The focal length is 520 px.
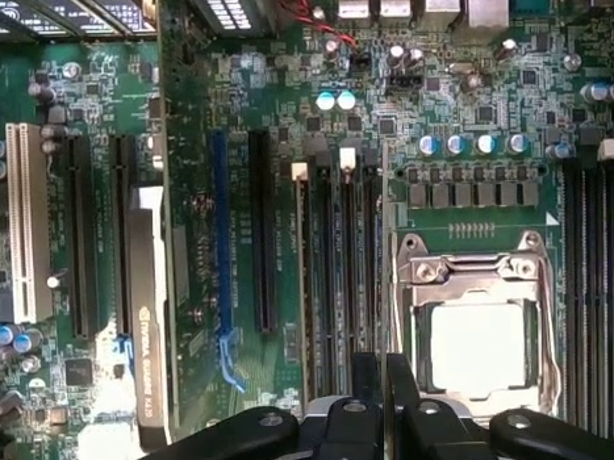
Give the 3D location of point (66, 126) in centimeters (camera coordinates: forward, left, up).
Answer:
(23.9, 10.9, 4.7)

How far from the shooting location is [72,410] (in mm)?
247

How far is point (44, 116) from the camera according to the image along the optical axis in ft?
0.780

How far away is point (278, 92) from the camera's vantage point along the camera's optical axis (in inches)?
9.25

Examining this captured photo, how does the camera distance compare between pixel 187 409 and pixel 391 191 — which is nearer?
pixel 187 409

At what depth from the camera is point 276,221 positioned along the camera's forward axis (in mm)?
238

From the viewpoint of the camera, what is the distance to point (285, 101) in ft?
0.771

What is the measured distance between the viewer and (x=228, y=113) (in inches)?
9.33

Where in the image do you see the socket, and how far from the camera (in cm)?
[473,337], 23.2 cm

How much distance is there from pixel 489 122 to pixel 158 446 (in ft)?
0.618

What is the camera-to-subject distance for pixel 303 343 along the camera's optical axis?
239 millimetres

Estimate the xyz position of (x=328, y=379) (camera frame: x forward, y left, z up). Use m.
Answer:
(0.239, -0.010, -0.068)

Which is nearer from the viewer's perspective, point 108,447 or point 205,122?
point 205,122

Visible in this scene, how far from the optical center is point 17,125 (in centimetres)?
22.5

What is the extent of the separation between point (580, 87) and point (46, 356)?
27.7 cm

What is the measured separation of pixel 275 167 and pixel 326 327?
3.02 inches

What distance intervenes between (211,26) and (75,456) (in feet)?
0.671

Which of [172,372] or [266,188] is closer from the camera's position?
[172,372]
